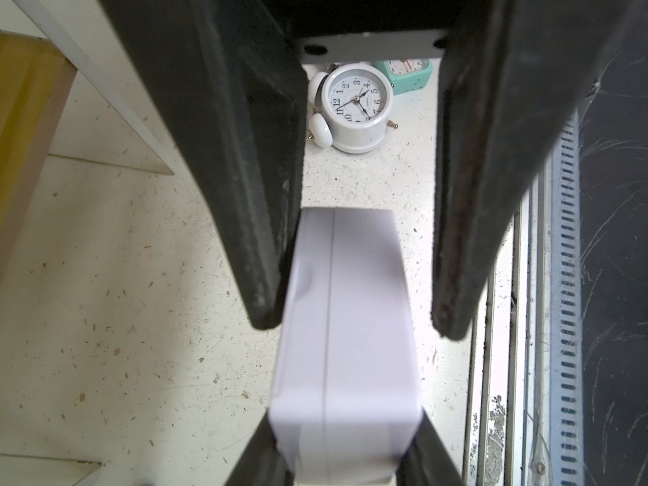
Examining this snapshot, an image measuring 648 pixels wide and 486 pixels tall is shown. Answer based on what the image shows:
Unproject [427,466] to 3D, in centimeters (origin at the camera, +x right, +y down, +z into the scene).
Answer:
(2.3, 4.5, 6.5)

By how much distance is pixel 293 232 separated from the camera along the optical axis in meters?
0.09

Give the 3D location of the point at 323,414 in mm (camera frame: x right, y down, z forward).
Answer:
(0, 32, 61)

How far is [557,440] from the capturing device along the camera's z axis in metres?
0.30

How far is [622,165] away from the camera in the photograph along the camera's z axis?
38.1 centimetres

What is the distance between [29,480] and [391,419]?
387 mm

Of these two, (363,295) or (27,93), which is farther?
(27,93)

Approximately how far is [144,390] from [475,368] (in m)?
0.33

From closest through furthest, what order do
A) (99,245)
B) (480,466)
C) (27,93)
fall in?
(27,93), (480,466), (99,245)

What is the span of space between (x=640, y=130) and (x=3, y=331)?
78.0 centimetres

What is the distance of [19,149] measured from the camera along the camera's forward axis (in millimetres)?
184

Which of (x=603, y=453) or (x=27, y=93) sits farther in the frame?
(x=603, y=453)

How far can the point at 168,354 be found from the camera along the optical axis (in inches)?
12.35

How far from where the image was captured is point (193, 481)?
29.1cm

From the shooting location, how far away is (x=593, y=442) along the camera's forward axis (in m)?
0.30

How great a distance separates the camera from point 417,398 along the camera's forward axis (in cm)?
6.2

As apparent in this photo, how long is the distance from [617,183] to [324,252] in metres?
0.49

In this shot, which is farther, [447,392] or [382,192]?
[382,192]

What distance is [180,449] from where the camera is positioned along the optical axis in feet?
0.97

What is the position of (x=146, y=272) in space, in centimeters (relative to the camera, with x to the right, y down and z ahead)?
(-18.1, 2.8, 33.0)

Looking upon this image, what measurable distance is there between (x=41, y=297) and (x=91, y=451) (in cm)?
14.5

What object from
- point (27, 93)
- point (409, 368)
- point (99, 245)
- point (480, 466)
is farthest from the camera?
point (99, 245)

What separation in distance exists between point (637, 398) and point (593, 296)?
109 mm
